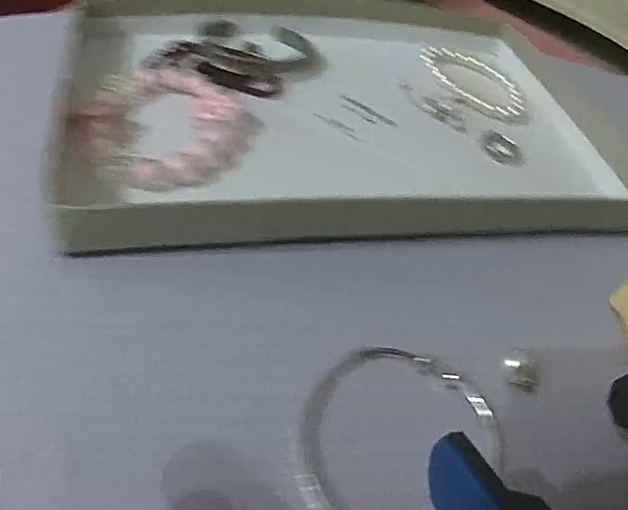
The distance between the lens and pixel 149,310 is 19 centimeters.
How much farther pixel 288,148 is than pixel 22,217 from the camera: 6 centimeters.
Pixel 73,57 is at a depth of 24 centimeters.
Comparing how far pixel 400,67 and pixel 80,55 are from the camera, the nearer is pixel 80,55.
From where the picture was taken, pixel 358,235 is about 22 centimeters away.
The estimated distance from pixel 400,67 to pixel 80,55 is 19 centimeters.
